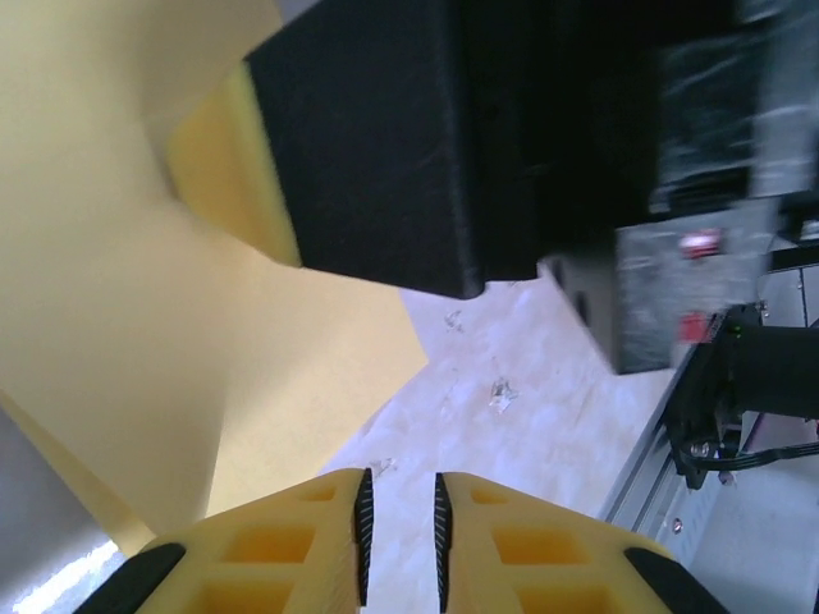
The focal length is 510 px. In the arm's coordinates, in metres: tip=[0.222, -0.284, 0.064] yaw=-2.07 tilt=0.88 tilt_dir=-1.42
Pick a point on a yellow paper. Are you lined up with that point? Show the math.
Yellow paper: pixel (202, 371)
Spot straight below the gripper: (268, 446)
Error right in the image: about -0.018 m
Error up in the image: about 0.020 m
Image right, in the arm's axes = (cos(yaw), sin(yaw)) = (cos(-2.07), sin(-2.07)) = (-0.479, -0.878)
Image up, in the arm's axes = (-sin(yaw), cos(yaw)) = (0.878, -0.479)
Move = error right * image right + error up * image up = -0.018 * (-0.479, -0.878) + 0.020 * (0.878, -0.479) = (0.026, 0.006) m
Target = tip + move = (0.222, -0.284) + (0.026, 0.006) = (0.248, -0.278) m
Length of the move = sqrt(0.026^2 + 0.006^2) = 0.027 m
Lined up (within 0.02 m)? 0.027 >= 0.02, so no
